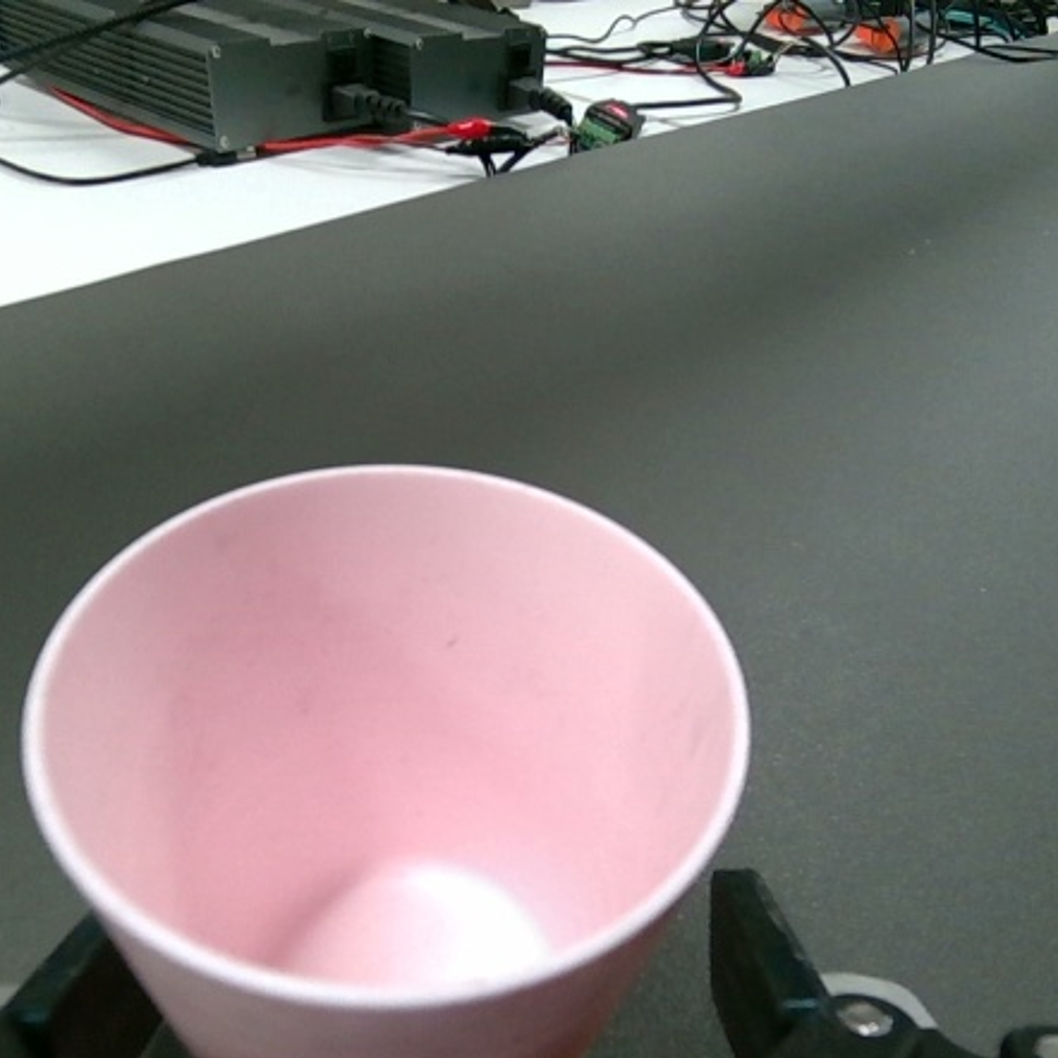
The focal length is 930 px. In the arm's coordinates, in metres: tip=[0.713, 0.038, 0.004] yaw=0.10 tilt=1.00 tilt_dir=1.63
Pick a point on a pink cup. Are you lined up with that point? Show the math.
Pink cup: pixel (386, 740)
Where the gripper would land if lowered vertically: (444, 935)
Gap right in the picture ≈ -0.010 m
Gap up in the picture ≈ 0.011 m
Picture right, in the arm's axes = (cos(yaw), sin(yaw)) = (cos(0.10), sin(0.10)) = (0.995, 0.100)
Picture up, in the arm's axes = (-sin(yaw), cos(yaw)) = (-0.100, 0.995)
Move = gap right × picture right + gap up × picture up = -0.010 × (0.995, 0.100) + 0.011 × (-0.100, 0.995) = (-0.011, 0.010) m
New position = tip + move = (0.713, 0.038) + (-0.011, 0.010) = (0.702, 0.048) m
Distance to move = √((-0.011)² + 0.010²) = 0.015 m
Lined up (within 0.02 m)? 0.015 < 0.02, so yes
